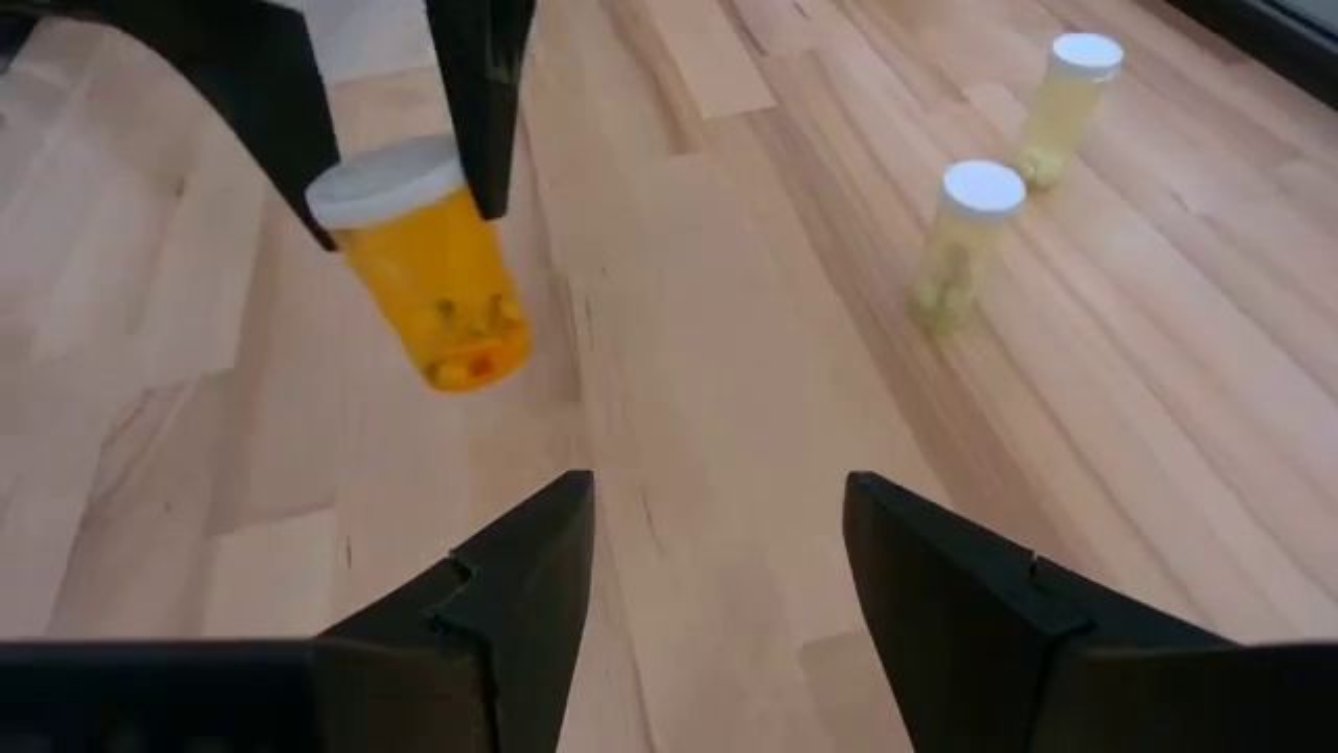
If the image were rotated 180 degrees in its own plane, which side of the white cap near (x=391, y=178) would the pale yellow medicine bottle near (x=983, y=197) be on, right or left?
Left.
In the horizontal range covered by the pale yellow medicine bottle near (x=983, y=197) and the white cap near (x=391, y=178), is the pale yellow medicine bottle near (x=983, y=197) at the right or left end?
Right.
